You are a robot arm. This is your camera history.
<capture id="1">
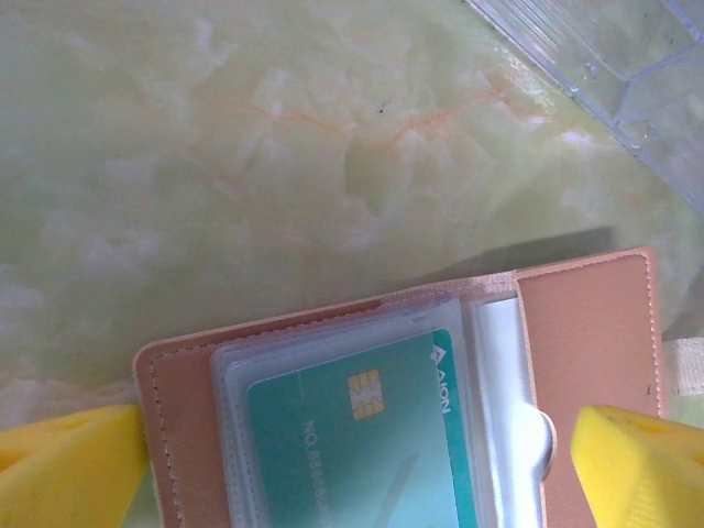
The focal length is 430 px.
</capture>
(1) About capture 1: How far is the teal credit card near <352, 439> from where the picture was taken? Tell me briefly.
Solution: Somewhere near 10.2 centimetres.
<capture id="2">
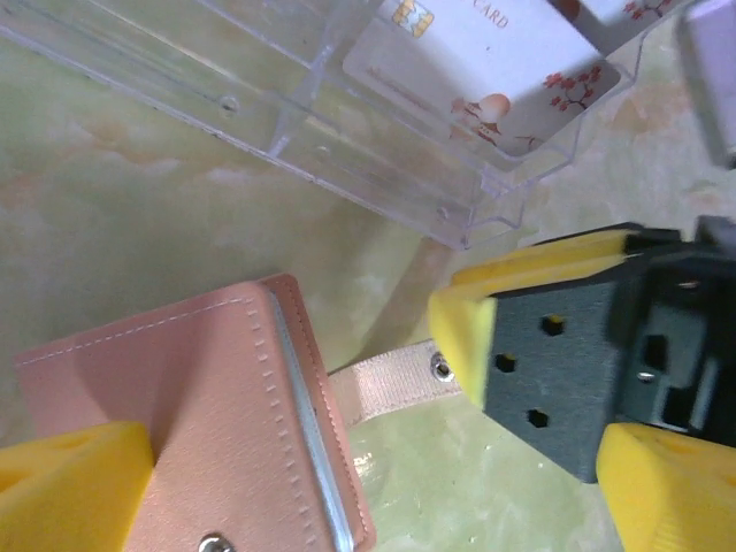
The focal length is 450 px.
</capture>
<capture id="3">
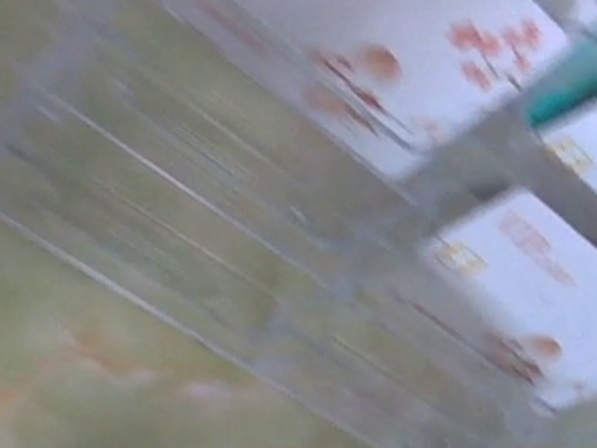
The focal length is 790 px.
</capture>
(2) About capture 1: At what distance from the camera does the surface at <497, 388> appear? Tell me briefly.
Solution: It's roughly 12.2 centimetres from the lens.
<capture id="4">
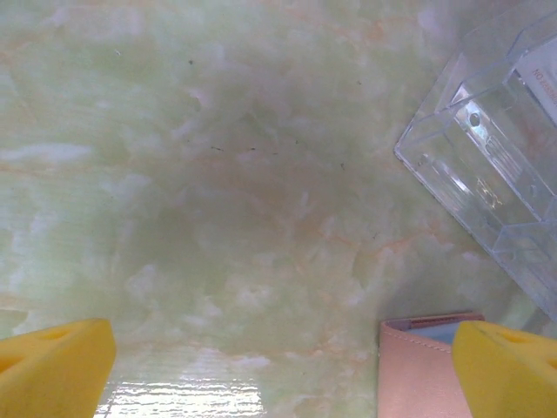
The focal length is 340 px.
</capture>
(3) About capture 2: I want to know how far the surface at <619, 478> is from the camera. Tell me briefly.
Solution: That's 8.7 centimetres.
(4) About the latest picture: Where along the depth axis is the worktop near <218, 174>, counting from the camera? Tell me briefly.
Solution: 15.7 centimetres from the camera.
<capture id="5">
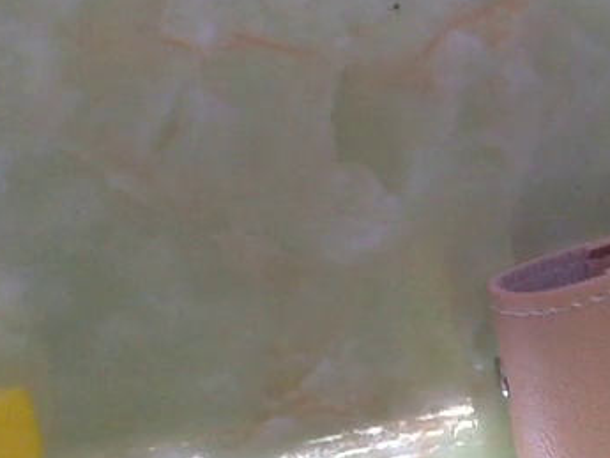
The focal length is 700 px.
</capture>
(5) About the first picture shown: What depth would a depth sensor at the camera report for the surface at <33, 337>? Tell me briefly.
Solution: 8.6 centimetres or so.
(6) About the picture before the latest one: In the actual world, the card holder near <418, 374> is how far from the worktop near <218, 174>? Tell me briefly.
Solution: The distance is about 13.7 centimetres.
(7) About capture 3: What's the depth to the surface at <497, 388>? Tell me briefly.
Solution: The surface at <497, 388> sits about 29.8 centimetres away.
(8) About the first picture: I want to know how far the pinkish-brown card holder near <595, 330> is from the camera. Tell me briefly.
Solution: It's 13.5 centimetres away.
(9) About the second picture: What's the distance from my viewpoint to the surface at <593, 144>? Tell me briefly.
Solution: The surface at <593, 144> sits about 28.2 centimetres away.
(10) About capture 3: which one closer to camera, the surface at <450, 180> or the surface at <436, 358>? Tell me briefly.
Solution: The surface at <450, 180>, it seems.
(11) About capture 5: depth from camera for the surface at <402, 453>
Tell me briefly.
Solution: I'd estimate 11.8 centimetres.
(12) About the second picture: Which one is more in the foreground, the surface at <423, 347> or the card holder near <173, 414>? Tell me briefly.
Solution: The card holder near <173, 414> is in front.
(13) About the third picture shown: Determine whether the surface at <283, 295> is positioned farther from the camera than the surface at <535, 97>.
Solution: Yep
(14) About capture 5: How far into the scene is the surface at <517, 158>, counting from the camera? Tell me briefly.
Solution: The surface at <517, 158> sits about 11.2 centimetres away.
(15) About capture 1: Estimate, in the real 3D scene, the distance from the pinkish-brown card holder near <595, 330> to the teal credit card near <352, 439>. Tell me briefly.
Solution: It's about 8.6 centimetres.
